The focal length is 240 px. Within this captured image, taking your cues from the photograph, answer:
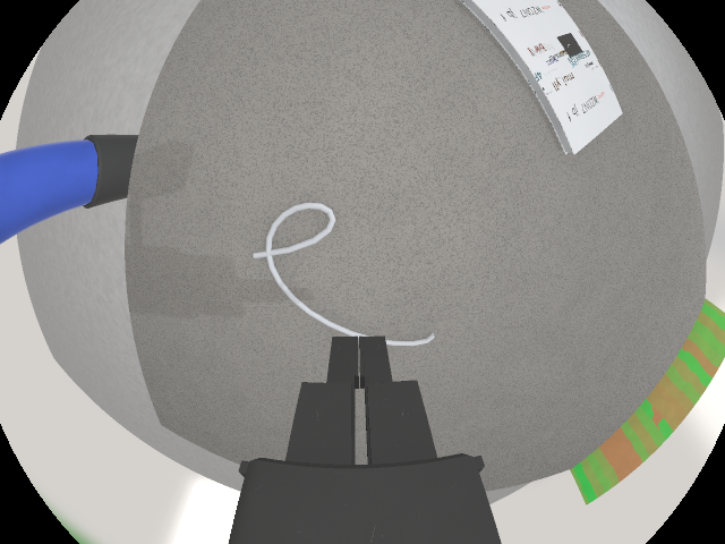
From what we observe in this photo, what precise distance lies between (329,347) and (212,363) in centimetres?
15.7

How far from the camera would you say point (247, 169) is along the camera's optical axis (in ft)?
0.547

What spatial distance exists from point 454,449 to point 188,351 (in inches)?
17.42

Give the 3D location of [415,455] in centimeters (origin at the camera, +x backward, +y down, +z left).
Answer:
(-7.0, 6.6, -1.9)

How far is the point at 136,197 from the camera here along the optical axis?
0.169m

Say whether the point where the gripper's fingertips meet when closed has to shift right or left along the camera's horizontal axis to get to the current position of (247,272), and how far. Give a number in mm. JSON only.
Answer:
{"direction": "left", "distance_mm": 100}

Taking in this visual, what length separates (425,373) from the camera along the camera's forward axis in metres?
0.245

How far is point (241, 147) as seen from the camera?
160mm

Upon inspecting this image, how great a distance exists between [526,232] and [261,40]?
0.931 ft

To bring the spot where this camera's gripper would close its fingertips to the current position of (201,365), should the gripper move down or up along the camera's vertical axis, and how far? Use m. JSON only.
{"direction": "down", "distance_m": 0.075}

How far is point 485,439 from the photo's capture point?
1.051ft

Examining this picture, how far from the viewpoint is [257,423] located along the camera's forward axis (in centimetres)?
29.4

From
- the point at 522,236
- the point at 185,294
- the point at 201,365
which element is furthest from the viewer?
the point at 201,365

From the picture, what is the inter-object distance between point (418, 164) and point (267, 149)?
0.378 feet

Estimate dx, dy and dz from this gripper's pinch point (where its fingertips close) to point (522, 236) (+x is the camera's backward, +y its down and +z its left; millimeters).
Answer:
(-35, -77, -147)

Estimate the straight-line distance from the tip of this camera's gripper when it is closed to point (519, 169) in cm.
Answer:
18.8

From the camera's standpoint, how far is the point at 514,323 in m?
0.222

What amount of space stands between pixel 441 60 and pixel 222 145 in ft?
0.613

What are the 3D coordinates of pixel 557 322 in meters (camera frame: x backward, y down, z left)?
(-0.224, 0.061, -0.235)

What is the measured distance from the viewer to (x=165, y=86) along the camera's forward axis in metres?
0.128

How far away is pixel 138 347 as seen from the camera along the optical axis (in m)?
0.249

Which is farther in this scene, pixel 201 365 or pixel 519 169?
pixel 201 365

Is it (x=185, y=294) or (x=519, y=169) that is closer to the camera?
(x=519, y=169)

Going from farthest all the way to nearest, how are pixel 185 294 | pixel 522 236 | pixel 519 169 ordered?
pixel 185 294
pixel 522 236
pixel 519 169

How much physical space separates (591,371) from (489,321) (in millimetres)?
311

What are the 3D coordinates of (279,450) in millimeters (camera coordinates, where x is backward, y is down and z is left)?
(-329, 310, 145)

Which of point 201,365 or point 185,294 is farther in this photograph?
point 201,365
